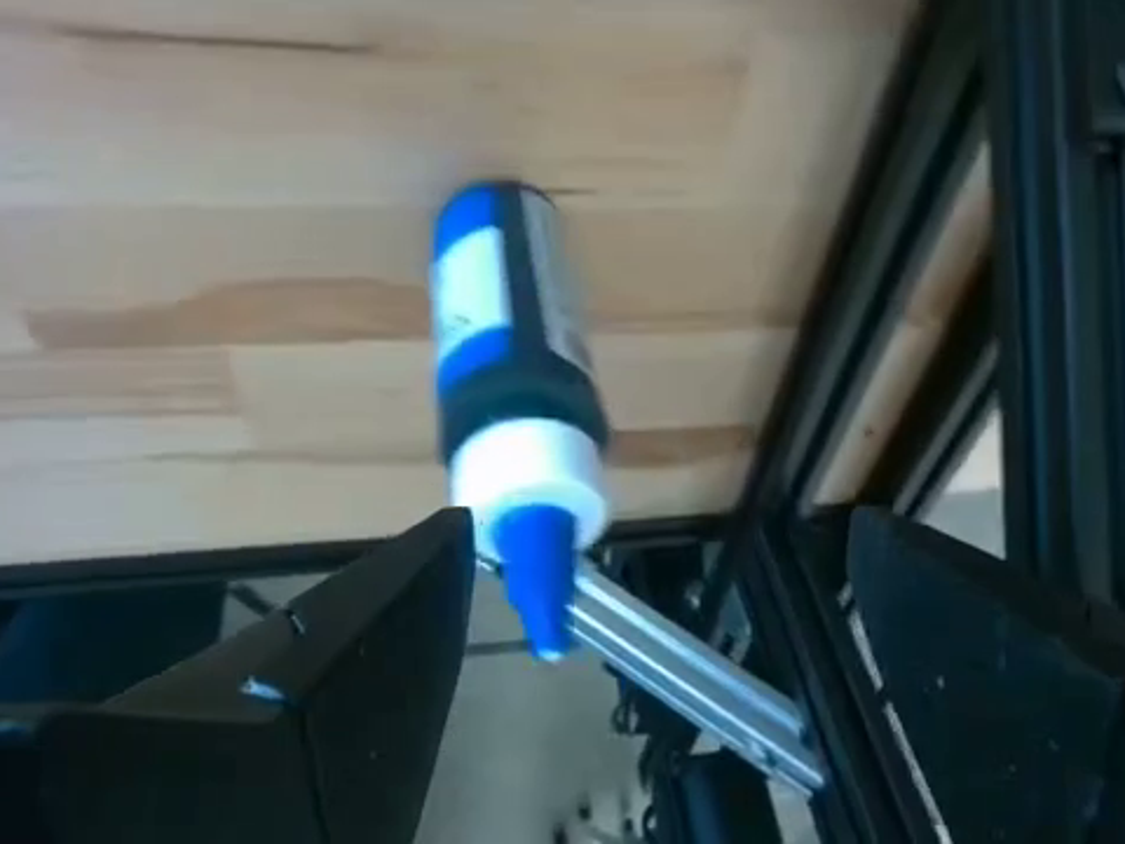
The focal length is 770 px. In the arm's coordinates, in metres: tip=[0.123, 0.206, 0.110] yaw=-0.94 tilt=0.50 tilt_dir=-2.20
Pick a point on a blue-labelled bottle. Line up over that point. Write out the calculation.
Blue-labelled bottle: pixel (514, 388)
Going straight down, the gripper lands at: (572, 133)
Gap right in the image ≈ -0.021 m
Gap up in the image ≈ -0.009 m
Image right, in the arm's axes = (cos(yaw), sin(yaw)) = (cos(-0.94), sin(-0.94)) = (0.590, -0.808)
Image up, in the arm's axes = (-sin(yaw), cos(yaw)) = (0.808, 0.590)
Move = gap right · image right + gap up · image up = -0.021 · (0.590, -0.808) + (-0.009) · (0.808, 0.590) = (-0.020, 0.012) m
Target = tip + move = (0.123, 0.206) + (-0.020, 0.012) = (0.103, 0.218) m
Distance to move = √((-0.020)² + 0.012²) = 0.023 m
Lined up to begin with (within 0.02 m)? 0.023 ≥ 0.02, so no
